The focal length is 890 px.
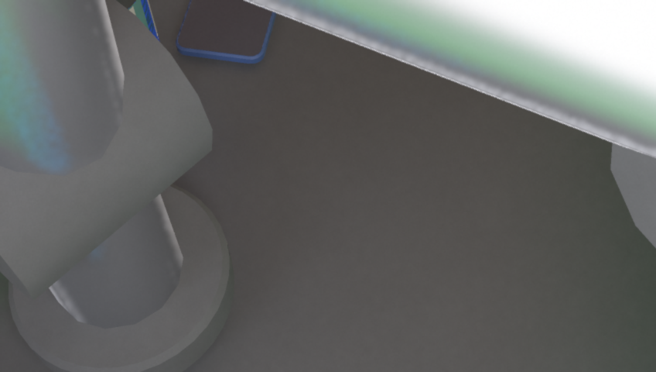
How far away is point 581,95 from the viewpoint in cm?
23.0

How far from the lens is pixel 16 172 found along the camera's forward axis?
374 millimetres

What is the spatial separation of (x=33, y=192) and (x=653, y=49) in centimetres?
26.4

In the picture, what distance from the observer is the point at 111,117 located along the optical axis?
15.12 inches

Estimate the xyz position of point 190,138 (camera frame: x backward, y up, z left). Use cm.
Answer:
(-42.5, 2.3, 6.6)

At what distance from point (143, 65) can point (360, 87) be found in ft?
0.931

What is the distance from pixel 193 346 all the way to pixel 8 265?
0.173 m

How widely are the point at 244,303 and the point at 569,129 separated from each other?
0.866 ft

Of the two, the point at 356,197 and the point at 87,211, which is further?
the point at 356,197

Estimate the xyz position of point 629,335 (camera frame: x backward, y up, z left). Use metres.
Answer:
(-0.556, -0.093, -0.189)

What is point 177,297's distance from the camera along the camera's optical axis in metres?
0.539

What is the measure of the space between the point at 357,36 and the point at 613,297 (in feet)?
1.289

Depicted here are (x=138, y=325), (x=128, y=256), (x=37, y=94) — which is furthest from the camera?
(x=138, y=325)

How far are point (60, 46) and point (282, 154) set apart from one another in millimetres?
322

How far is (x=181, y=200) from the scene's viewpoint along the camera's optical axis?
57.4cm

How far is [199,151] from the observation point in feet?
1.450

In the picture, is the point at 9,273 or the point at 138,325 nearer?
the point at 9,273

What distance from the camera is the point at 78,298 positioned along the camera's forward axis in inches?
19.54

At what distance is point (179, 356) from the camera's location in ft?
1.732

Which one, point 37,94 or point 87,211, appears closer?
point 37,94

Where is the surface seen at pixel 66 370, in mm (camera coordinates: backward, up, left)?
(-520, -108, 153)

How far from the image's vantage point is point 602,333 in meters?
0.557

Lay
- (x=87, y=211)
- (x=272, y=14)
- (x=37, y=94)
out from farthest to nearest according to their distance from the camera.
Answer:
(x=272, y=14) > (x=87, y=211) > (x=37, y=94)
